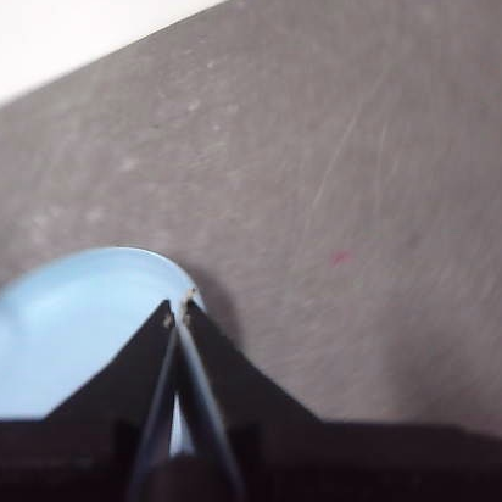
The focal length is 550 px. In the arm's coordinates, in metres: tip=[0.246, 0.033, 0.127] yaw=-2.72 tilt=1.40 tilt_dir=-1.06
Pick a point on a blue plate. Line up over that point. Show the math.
Blue plate: pixel (45, 345)
Spot straight below the gripper: below the image
Offset right in the image ≈ -0.148 m
Offset up in the image ≈ 0.146 m
Image right, in the arm's axes = (cos(yaw), sin(yaw)) = (cos(-2.72), sin(-2.72)) = (-0.912, -0.409)
Image up, in the arm's axes = (-sin(yaw), cos(yaw)) = (0.409, -0.912)
Move = offset right × image right + offset up × image up = -0.148 × (-0.912, -0.409) + 0.146 × (0.409, -0.912) = (0.195, -0.073) m
New position = tip + move = (0.246, 0.033) + (0.195, -0.073) = (0.441, -0.040) m
Length of the move = √(0.195² + (-0.073)²) = 0.208 m
Lined up before moving (within 0.02 m)? 0.208 ≥ 0.02, so no
